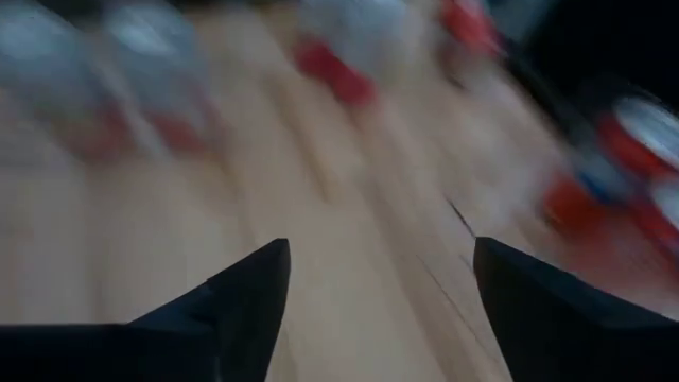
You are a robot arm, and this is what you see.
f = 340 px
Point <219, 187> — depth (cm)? About 34.3 cm.
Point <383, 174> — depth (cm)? About 37.2 cm.
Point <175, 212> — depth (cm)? About 32.6 cm.
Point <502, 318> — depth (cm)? About 8.8 cm.
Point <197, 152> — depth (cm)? About 36.0 cm.
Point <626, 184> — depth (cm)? About 26.9 cm.
